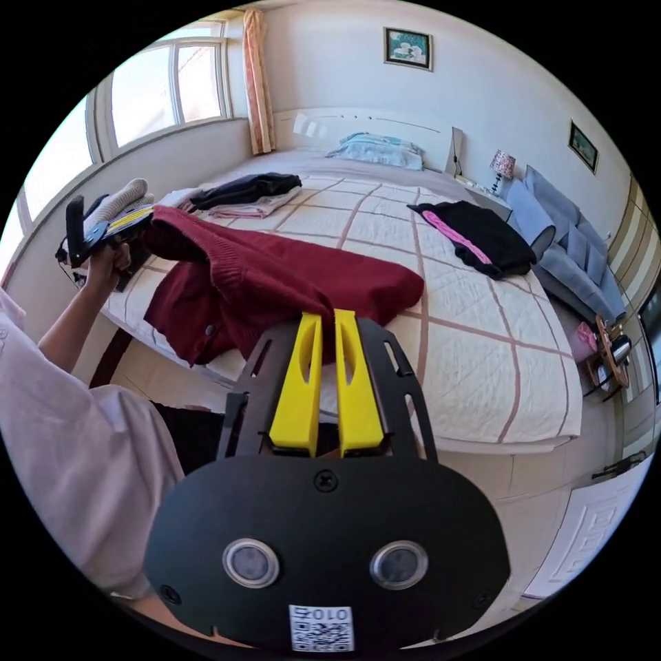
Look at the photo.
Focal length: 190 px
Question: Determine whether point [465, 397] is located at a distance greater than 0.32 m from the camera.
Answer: no

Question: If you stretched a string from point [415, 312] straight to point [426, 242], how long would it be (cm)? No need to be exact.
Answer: 27 cm

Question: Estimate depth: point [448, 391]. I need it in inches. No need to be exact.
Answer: 9 in

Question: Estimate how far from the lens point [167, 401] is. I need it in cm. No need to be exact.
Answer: 77 cm

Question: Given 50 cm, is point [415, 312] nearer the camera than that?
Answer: yes

